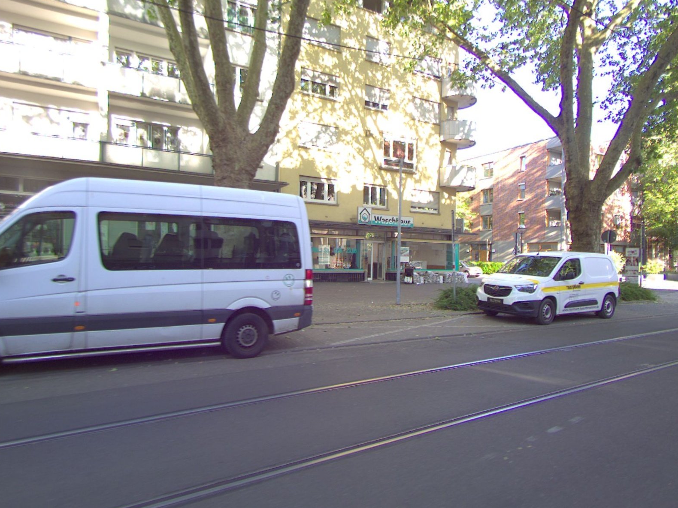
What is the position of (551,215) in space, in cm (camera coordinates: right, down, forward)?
(2237, -389, 4612)

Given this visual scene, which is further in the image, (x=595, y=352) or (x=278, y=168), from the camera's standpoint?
(x=278, y=168)

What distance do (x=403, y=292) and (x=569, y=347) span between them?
9.65m

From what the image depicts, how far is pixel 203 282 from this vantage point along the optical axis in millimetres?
6173

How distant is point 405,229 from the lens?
2789 centimetres

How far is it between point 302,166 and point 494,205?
113 ft

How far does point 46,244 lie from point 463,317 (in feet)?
29.9

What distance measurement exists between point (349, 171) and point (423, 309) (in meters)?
13.3

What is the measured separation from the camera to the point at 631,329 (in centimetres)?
960

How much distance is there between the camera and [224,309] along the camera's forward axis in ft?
20.7

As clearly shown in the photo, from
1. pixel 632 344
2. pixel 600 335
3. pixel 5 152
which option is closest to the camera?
pixel 632 344

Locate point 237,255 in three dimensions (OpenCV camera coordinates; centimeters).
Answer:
(-158, 3, 649)

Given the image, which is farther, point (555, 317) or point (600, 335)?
point (555, 317)

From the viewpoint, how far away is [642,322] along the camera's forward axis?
10.9 metres

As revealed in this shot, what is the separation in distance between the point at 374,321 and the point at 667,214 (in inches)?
1904

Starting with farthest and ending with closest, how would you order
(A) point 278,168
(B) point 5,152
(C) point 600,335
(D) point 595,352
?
(A) point 278,168 → (B) point 5,152 → (C) point 600,335 → (D) point 595,352

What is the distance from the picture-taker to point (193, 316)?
19.8 feet

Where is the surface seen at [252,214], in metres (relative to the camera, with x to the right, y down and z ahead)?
(-1.36, -0.61, 6.60)

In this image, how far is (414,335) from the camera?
8.49m

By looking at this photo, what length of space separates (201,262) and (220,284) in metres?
0.43

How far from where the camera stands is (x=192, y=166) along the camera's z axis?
60.9ft

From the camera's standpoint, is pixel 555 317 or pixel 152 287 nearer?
pixel 152 287

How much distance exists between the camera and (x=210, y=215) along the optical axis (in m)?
6.30
